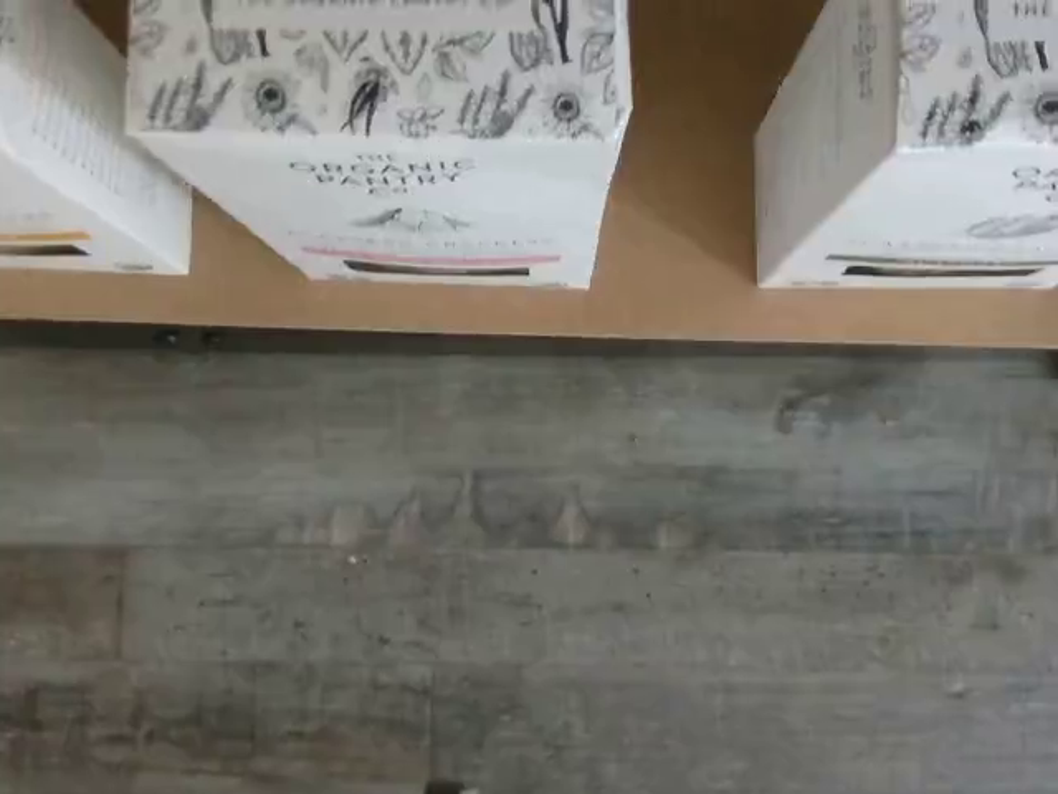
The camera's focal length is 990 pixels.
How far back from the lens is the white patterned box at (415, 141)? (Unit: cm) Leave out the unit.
24.3
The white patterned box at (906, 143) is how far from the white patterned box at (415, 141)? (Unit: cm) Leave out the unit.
11.8
